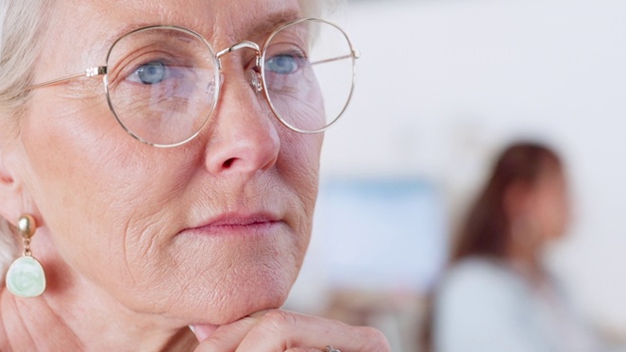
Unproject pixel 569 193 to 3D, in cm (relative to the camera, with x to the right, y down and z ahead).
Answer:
(92, 6, 380)

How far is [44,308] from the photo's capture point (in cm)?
112

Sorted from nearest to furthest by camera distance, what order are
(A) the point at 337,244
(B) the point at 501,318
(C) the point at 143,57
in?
1. (C) the point at 143,57
2. (B) the point at 501,318
3. (A) the point at 337,244

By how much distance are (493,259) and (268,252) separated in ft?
9.11

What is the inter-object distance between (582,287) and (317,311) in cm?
147

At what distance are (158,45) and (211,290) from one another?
0.76 feet

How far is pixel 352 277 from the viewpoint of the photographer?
15.3ft

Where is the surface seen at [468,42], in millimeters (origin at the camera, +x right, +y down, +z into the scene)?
(826, -705, 5677)

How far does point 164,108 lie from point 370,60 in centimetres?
521

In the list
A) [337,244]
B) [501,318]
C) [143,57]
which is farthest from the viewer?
[337,244]

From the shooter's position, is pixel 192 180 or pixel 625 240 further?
pixel 625 240

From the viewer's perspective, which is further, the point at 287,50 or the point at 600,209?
the point at 600,209

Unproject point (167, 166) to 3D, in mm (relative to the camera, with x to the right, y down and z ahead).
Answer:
(-134, -9, 999)

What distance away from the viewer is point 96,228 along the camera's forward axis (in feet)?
3.32

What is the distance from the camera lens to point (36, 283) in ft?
3.56

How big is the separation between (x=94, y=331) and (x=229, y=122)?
27 cm

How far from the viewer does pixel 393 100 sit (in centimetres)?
606

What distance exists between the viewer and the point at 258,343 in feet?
3.30

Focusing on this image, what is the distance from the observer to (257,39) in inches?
41.0

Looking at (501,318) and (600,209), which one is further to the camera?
(600,209)

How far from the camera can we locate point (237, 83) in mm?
1020

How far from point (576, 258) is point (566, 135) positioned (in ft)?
2.04

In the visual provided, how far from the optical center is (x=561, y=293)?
3.95 m
